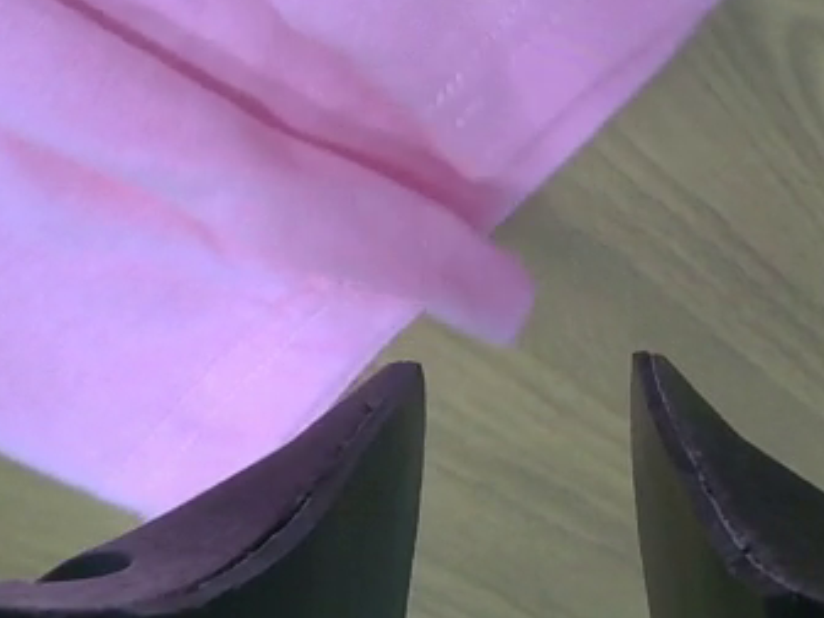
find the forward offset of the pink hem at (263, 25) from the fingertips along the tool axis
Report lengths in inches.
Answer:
Around 2.2 inches forward.
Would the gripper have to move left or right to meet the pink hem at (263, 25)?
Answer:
left
